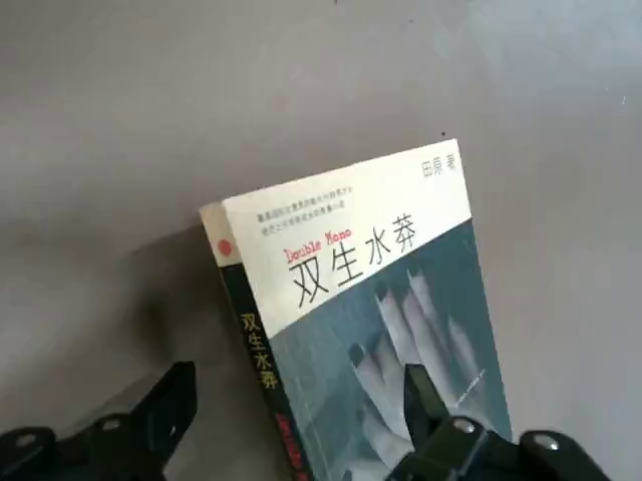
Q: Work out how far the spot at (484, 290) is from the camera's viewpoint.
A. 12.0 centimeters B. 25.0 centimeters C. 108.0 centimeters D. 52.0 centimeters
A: B.
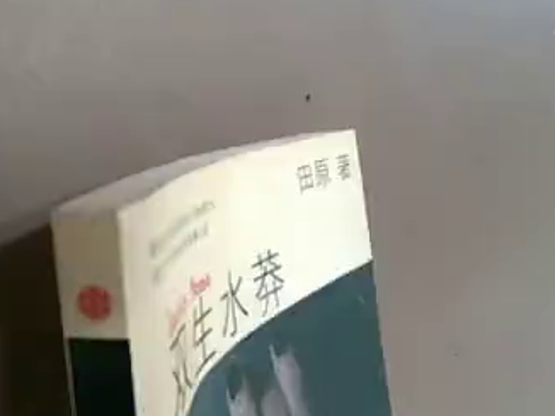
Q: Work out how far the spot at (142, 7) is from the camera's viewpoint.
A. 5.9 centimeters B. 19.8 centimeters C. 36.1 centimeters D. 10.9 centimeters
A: B.
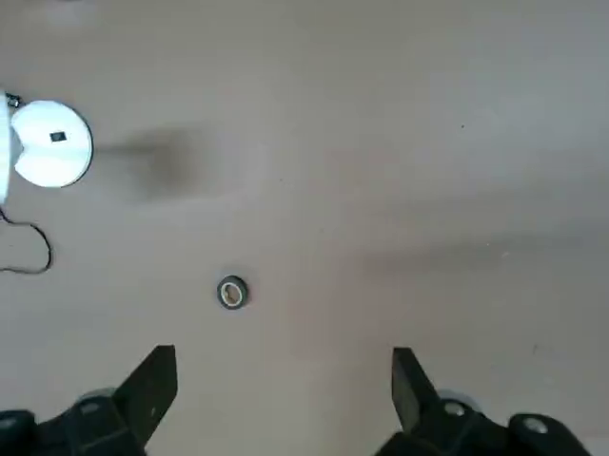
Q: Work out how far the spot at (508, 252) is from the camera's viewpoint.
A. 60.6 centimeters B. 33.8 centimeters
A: A.
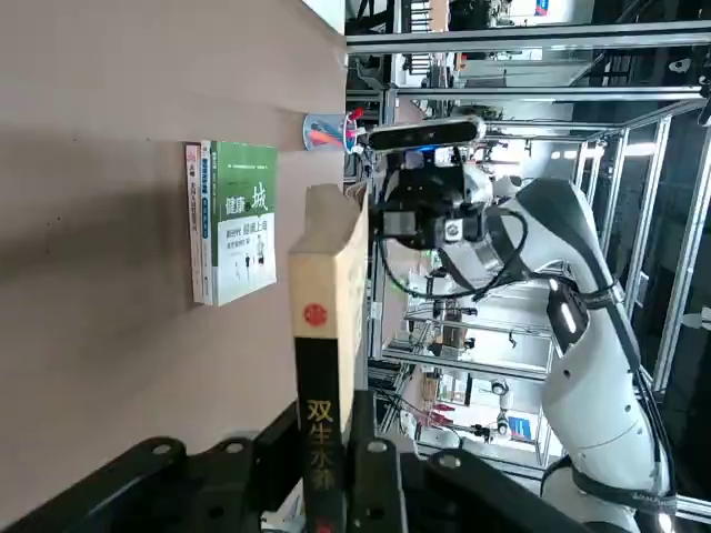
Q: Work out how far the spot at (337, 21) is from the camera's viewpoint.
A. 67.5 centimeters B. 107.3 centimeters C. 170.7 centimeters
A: B.
